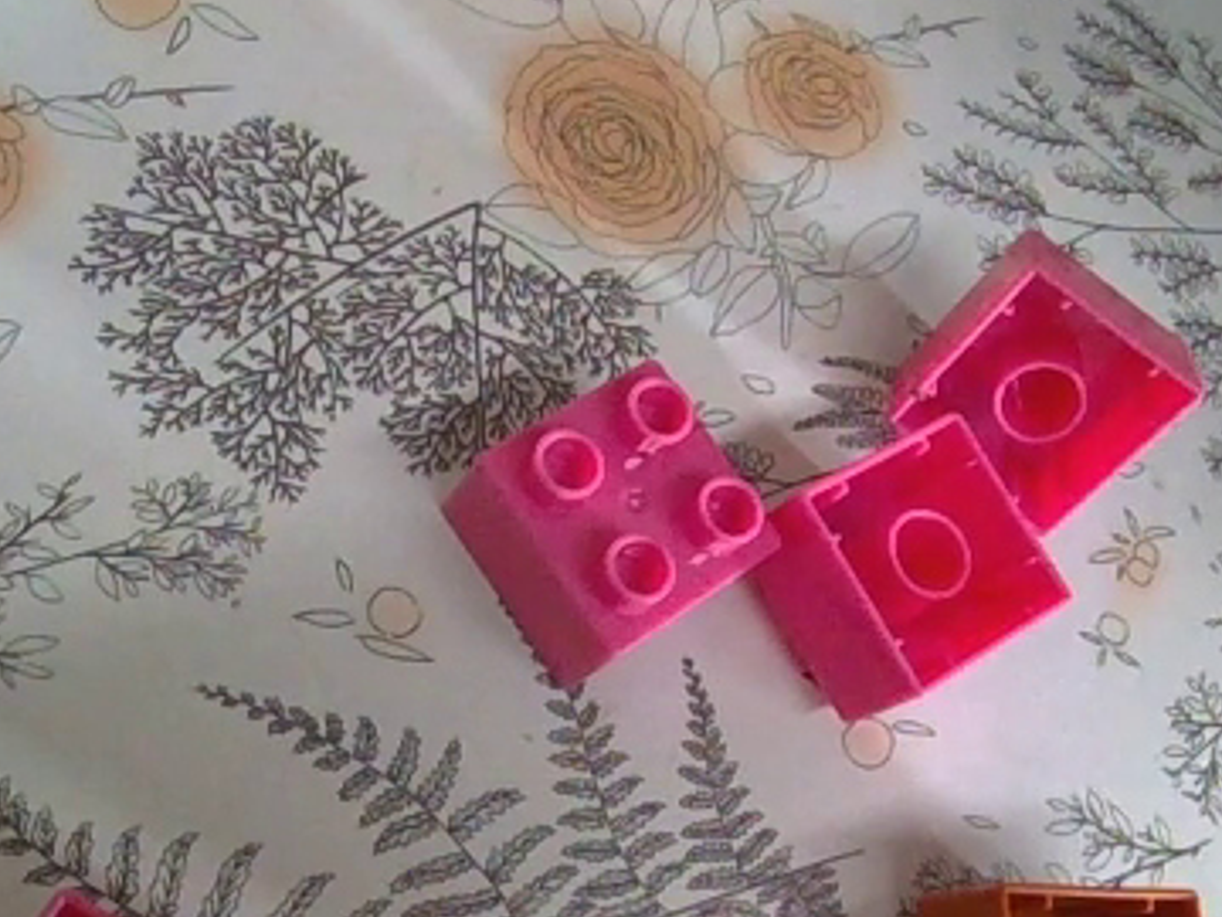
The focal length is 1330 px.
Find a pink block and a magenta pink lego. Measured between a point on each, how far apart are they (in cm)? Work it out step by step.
Pink block: pixel (609, 514), depth ≈ 17.3 cm
Magenta pink lego: pixel (911, 565), depth ≈ 18.6 cm
Offset across the image ≈ 4.5 cm
Depth offset = 18.6 - 17.3 = 1.3 cm
Distance = √(offset across the image² + depth offset²) = √(4.5² + 1.3²) = 4.7 cm
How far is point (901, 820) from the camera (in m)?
0.193
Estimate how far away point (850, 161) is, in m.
0.229
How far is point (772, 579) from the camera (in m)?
0.189
